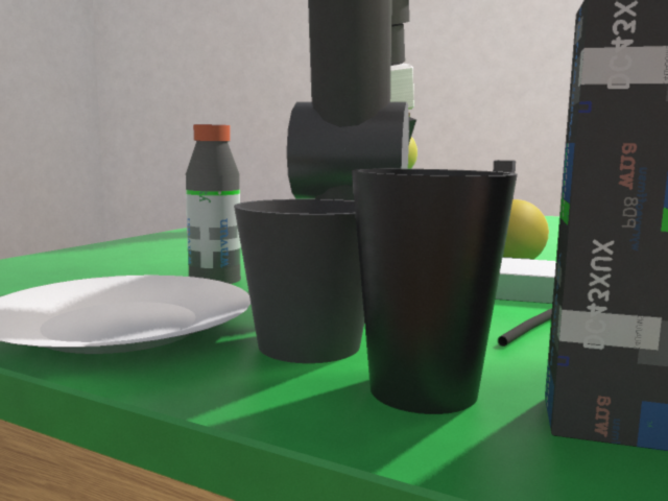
The estimated distance from the plate seen at 117,312 to the cup seen at 303,278 is 6.4 in.
The plate seen at 117,312 has a depth from the camera of 15.7 in.
The bottle seen at 213,207 is more remote from the camera than the cup seen at 303,278 by 7.0 in.
From the lens, the spot at pixel 257,396 is about 11.0 in away.
